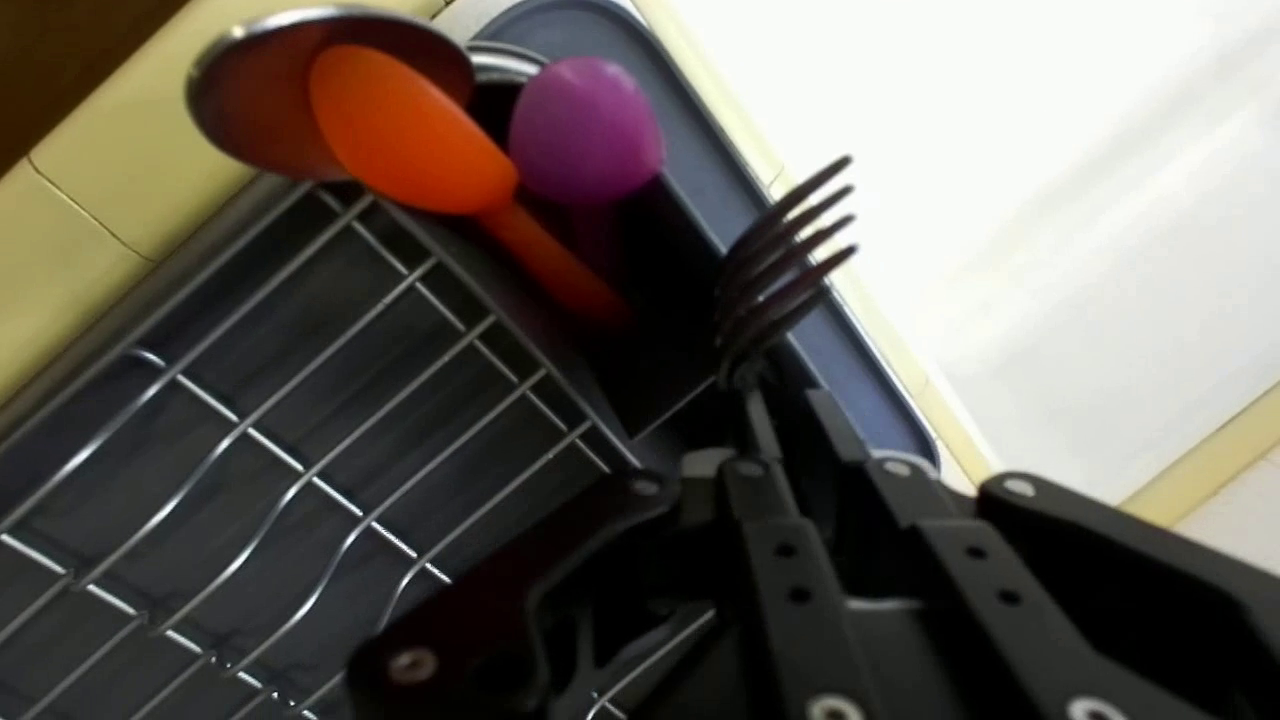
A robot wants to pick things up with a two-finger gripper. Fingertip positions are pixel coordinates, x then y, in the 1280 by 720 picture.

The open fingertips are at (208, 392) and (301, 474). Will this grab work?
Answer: No

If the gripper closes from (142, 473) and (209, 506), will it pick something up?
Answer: Yes

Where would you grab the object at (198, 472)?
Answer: [[143, 473], [204, 513]]

